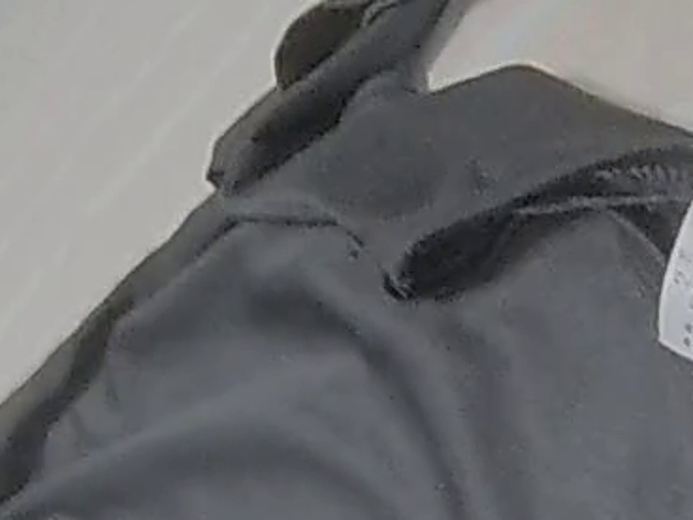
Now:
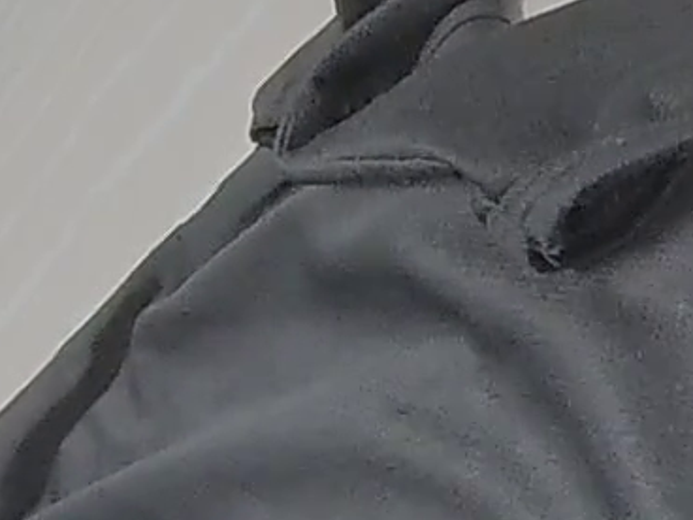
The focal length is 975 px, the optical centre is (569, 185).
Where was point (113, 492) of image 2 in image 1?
[87, 475]
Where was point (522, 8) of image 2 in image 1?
[427, 80]
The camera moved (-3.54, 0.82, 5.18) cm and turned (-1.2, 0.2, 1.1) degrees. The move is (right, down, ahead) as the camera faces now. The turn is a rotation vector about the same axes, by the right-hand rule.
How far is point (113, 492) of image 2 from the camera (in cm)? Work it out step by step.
Match in image 1: (87, 475)
Lens distortion: too large to triangulate
Depth ≈ 30.1 cm
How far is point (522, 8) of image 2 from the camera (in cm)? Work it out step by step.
Match in image 1: (427, 80)
Lens distortion: small
Corrected for the turn = (427, 80) rotated by (1.2, -0.2, -1.1) degrees = (421, 62)
Shift in x = 421 - 522 = -101 px
Pixels from centre = 421 - 569 = -148 px
Depth = (focal length * move right - pixels from centre * move ahead) / shift = (975 * (-3.54) - (-148) * 5.18) / (-101) = (-3451.5 - (-766.64)) / (-101) = -2684.86 / (-101) = 26.6 cm
